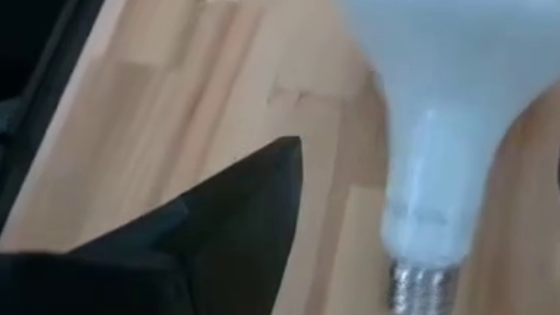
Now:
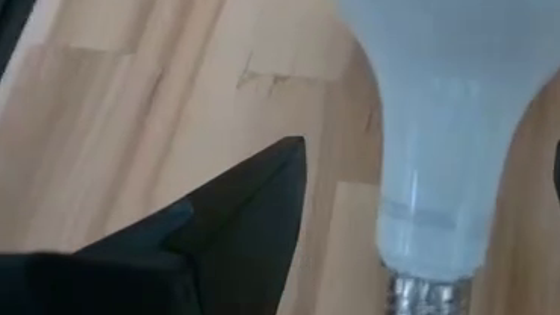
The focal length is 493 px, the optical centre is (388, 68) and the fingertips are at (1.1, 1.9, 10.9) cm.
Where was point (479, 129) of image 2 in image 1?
[468, 145]
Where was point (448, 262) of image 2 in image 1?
[440, 251]
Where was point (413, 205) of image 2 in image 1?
[412, 204]
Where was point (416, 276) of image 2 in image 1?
[413, 263]
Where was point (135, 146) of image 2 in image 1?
[179, 149]
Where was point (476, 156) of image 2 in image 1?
[464, 167]
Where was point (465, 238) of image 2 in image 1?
[454, 232]
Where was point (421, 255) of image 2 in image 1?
[417, 245]
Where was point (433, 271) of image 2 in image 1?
[427, 259]
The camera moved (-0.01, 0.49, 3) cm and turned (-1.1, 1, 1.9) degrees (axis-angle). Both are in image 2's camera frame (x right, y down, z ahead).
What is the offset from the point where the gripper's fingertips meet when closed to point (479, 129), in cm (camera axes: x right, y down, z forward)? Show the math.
In image 1: (468, 145)
Lens distortion: small
With the camera's turn undone = (468, 145) rotated by (1.1, -1, -1.9) degrees = (461, 133)
Disparity in x = 461 - 479 = -18 px
Pixels from centre = 461 - 388 = 73 px
Depth = (focal length * move right - pixels from centre * move ahead) / disparity = (493 * (-0.01) - 73 * 3) / (-18) = (-4.93 - 219) / (-18) = -223.93 / (-18) = 12.4 cm
Right of the camera = (x - centre x) * depth / focal length = (479 - 388) * 12.4 / 493 = 2.3 cm
Down from the camera = (y - centre y) * depth / focal length = (129 - 68) * 12.4 / 493 = 1.5 cm
From the fingertips = (right, down, depth) - fingertips = (2.3, 1.5, 12.4) - (1.1, 1.9, 10.9) = (1.2, -0.4, 1.5) cm
Between the fingers? maybe
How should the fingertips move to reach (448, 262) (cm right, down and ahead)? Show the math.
In image 1: (440, 251)
Lens distortion: small
With the camera's turn undone = (440, 251) rotated by (1.1, -1, -1.9) degrees = (437, 238)
Disparity in y = 238 - 262 = -24 px
Pixels from centre = 238 - 68 = 170 px
Depth = (focal length * move down - pixels from centre * move ahead) / disparity = (493 * 0.49 - 170 * 3) / (-24) = (241.57 - 510) / (-24) = -268.43 / (-24) = 11.2 cm
Right of the camera = (x - centre x) * depth / focal length = (448 - 388) * 11.2 / 493 = 1.4 cm
Down from the camera = (y - centre y) * depth / focal length = (262 - 68) * 11.2 / 493 = 4.4 cm
From the fingertips = (right, down, depth) - fingertips = (1.4, 4.4, 11.2) - (1.1, 1.9, 10.9) = (0.3, 2.5, 0.3) cm
Between the fingers? no
